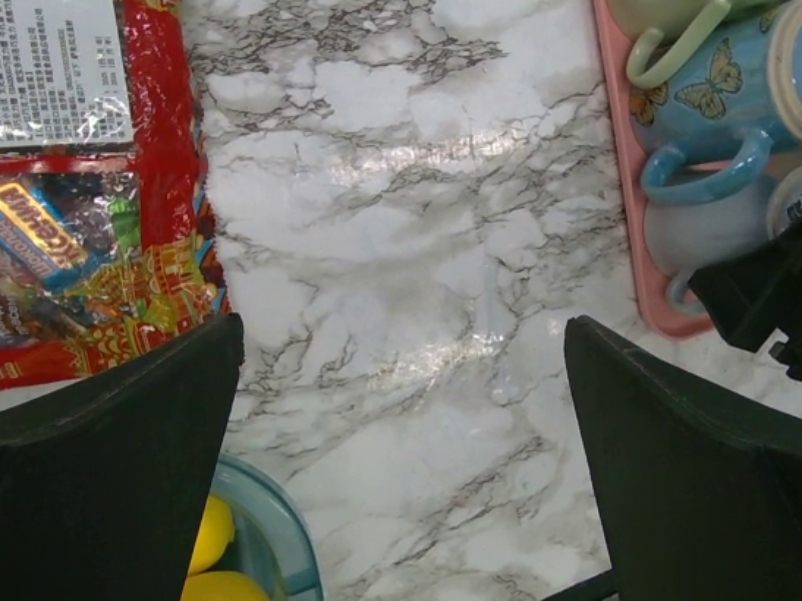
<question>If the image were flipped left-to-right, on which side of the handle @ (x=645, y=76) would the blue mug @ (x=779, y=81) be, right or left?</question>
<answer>left</answer>
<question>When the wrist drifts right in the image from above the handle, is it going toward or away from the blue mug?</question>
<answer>toward</answer>
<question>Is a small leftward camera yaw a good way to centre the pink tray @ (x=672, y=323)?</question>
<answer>no</answer>
